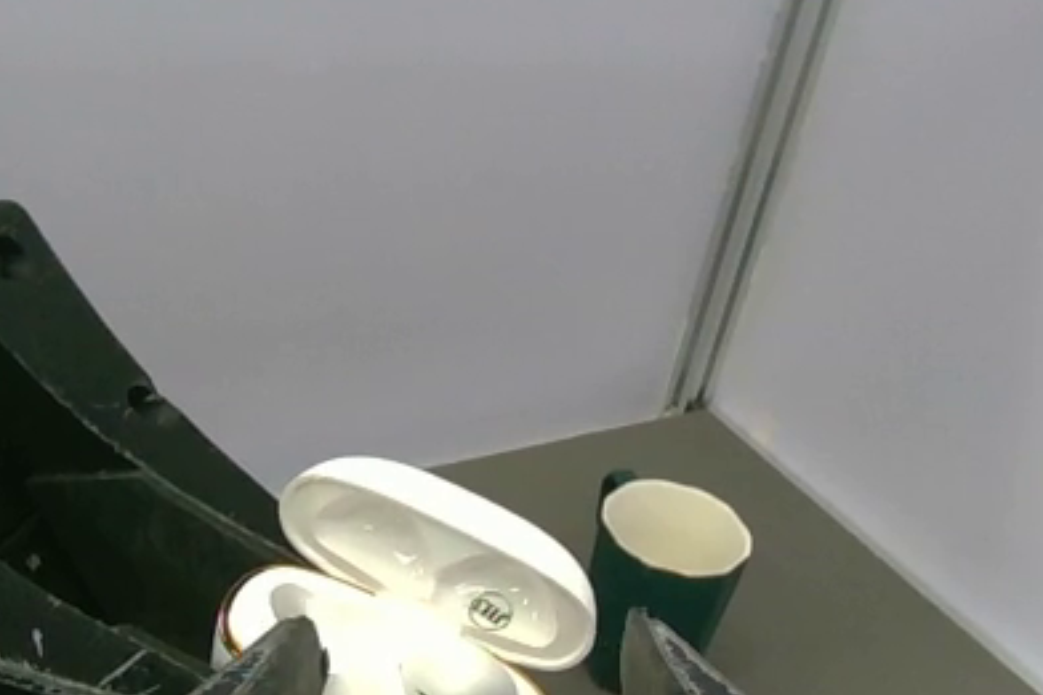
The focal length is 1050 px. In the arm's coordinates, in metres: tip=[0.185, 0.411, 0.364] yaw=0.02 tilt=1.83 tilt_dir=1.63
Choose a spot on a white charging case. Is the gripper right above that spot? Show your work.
White charging case: at (419, 557)
Spot straight below the gripper: (464, 674)
Offset right in the image ≈ -0.009 m
Offset up in the image ≈ 0.019 m
Image right, in the arm's axes = (cos(yaw), sin(yaw)) = (cos(0.02), sin(0.02)) = (1.000, 0.020)
Image up, in the arm's axes = (-sin(yaw), cos(yaw)) = (-0.020, 1.000)
Move = offset right * image right + offset up * image up = -0.009 * (1.000, 0.020) + 0.019 * (-0.020, 1.000) = (-0.009, 0.019) m
Target = tip + move = (0.185, 0.411) + (-0.009, 0.019) = (0.176, 0.430) m
Length of the move = sqrt((-0.009)^2 + 0.019^2) = 0.021 m
Lined up (within 0.02 m)? 0.021 >= 0.02, so no
